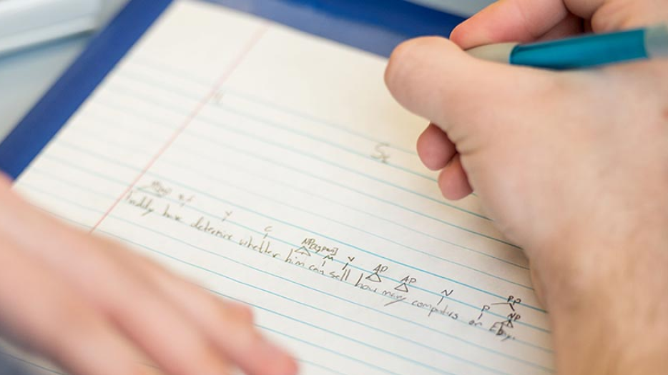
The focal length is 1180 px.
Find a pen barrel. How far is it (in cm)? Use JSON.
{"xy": [583, 51], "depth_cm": 43.5}
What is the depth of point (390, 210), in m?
0.481
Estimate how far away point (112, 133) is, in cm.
50.9
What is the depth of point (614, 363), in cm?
40.5
